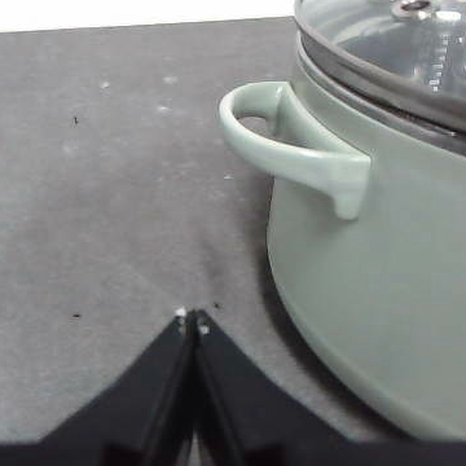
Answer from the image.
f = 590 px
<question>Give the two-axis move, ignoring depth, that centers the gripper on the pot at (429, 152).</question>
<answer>right by 7 cm and up by 3 cm</answer>
